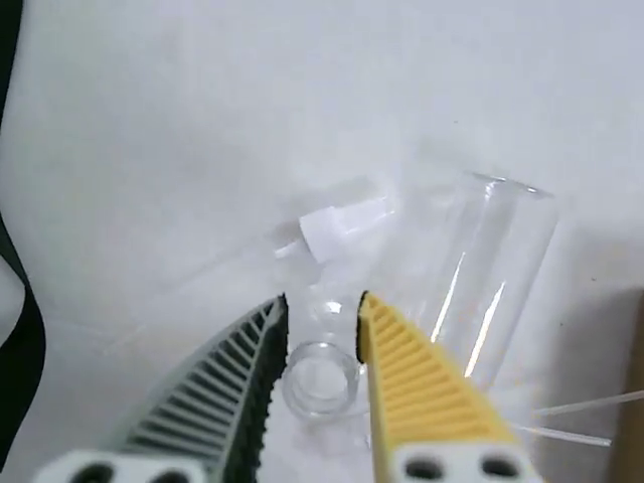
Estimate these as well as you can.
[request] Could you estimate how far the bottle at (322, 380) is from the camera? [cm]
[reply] 21.3 cm.
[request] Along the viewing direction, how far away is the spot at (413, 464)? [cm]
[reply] 7.8 cm.
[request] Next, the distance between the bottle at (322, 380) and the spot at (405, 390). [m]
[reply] 0.122 m.
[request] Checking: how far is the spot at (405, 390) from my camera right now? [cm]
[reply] 9.7 cm.
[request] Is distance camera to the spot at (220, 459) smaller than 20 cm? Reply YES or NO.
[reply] YES.
